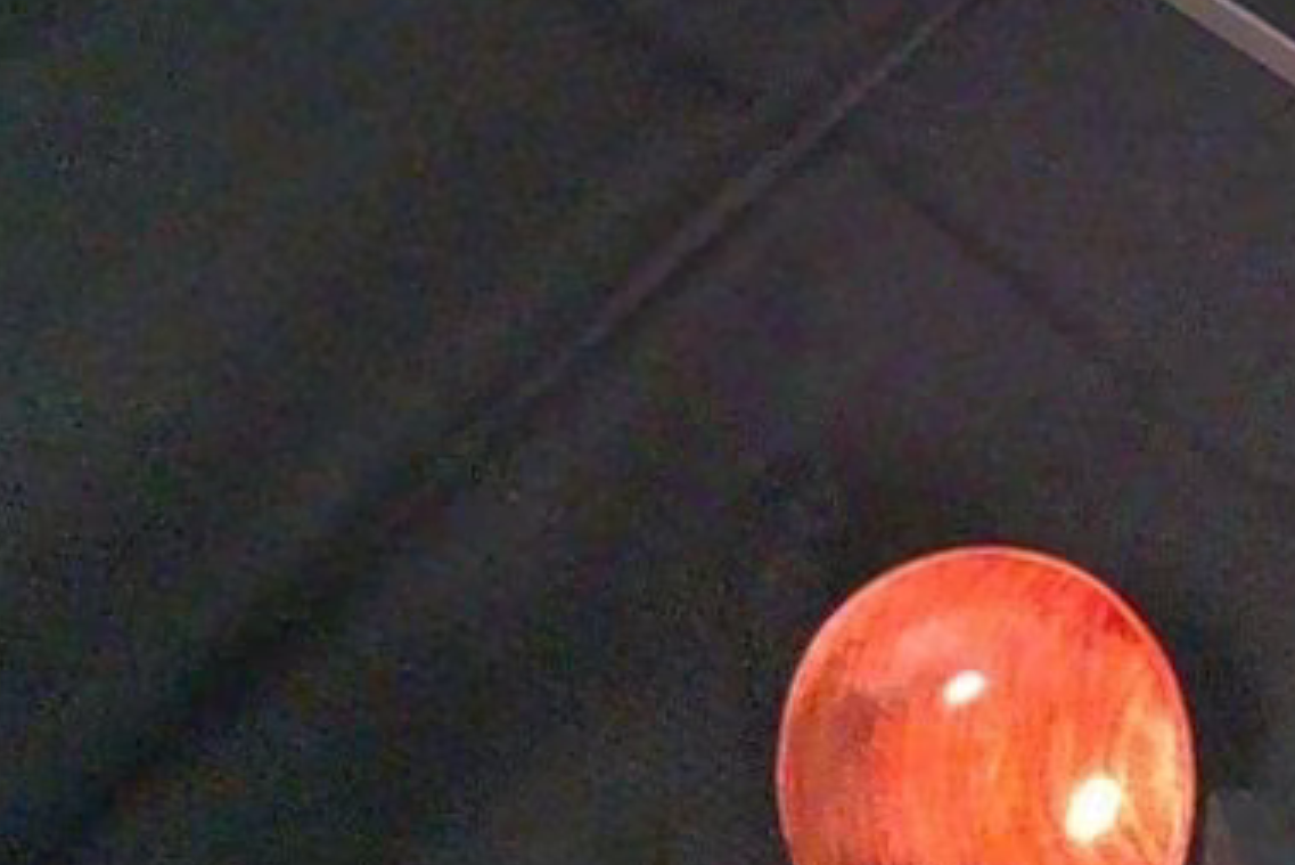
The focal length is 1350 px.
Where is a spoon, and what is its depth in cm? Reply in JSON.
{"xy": [985, 791], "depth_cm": 19.7}
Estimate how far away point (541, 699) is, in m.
0.227
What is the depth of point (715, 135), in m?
0.270
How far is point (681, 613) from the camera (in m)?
0.233
